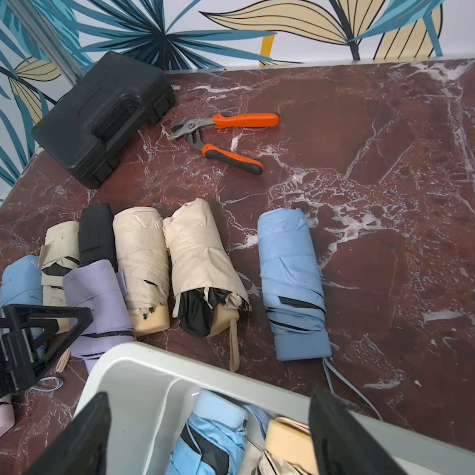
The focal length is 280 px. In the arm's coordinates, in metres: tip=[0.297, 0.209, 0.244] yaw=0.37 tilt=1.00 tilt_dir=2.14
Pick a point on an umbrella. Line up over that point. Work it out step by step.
Umbrella: pixel (141, 250)
Where the gripper would land: (254, 409)
Offset right in the picture ~ -0.155 m
Offset up in the picture ~ 0.173 m
Picture right, in the arm's axes = (cos(yaw), sin(yaw)) = (cos(0.37), sin(0.37)) = (0.932, 0.362)
Picture up, in the arm's axes = (-sin(yaw), cos(yaw)) = (-0.362, 0.932)
Move = offset right * picture right + offset up * picture up = -0.155 * (0.932, 0.362) + 0.173 * (-0.362, 0.932) = (-0.207, 0.105) m
Goal = tip + move = (0.297, 0.209) + (-0.207, 0.105) = (0.090, 0.314) m
Distance to move = sqrt((-0.207)**2 + 0.105**2) = 0.232 m
Lined up to begin with (within 0.02 m)? 0.232 >= 0.02, so no
